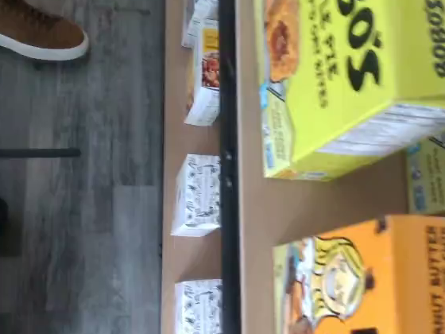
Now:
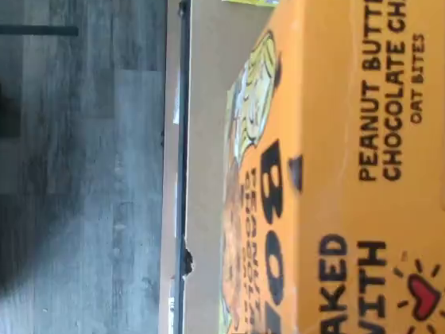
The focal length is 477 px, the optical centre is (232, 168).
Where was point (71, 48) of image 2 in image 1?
[73, 169]
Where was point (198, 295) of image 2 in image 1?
out of view
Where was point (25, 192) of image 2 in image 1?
[24, 311]
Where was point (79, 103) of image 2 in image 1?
[79, 220]
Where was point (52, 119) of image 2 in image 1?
[52, 236]
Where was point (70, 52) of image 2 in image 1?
[72, 172]
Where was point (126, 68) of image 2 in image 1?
[125, 184]
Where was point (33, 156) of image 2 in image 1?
[33, 273]
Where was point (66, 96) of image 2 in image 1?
[67, 213]
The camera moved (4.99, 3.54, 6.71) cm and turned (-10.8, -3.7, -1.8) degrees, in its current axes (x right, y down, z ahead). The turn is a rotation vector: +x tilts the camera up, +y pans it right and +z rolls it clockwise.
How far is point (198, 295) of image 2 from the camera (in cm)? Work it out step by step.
Match in image 1: out of view, so can't triangulate
Estimated depth ≈ 25.1 cm
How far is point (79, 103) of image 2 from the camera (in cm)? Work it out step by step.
Match in image 1: (79, 220)
Lens distortion: small
Without the rotation = (79, 220) rotated by (10.8, 3.7, 1.8) degrees = (113, 125)
Shift in x = 113 − 79 = 34 px
Pixels from centre = 113 − 232 = -119 px
Depth = (focal length × move right − pixels from centre × move ahead) / shift = (477 × 4.99 − (-119) × 6.71) / 34 = (2380.23 − (-798.49)) / 34 = 3178.72 / 34 = 93.5 cm
